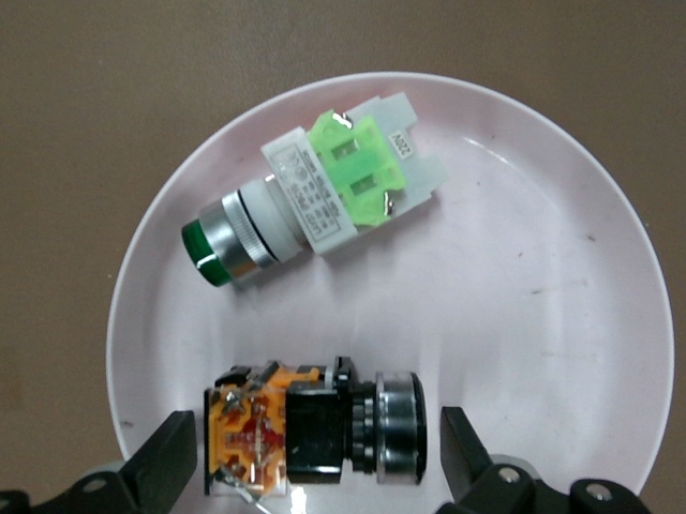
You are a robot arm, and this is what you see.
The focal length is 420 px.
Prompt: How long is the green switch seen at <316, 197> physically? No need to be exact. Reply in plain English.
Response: In the real world, the longest dimension of the green switch seen at <316, 197> is about 8 centimetres.

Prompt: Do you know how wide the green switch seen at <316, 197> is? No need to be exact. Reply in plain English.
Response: The span of the green switch seen at <316, 197> from edge to edge is 4 centimetres.

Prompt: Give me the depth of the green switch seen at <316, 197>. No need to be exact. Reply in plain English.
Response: The distance between the lens and the green switch seen at <316, 197> is 12 centimetres.

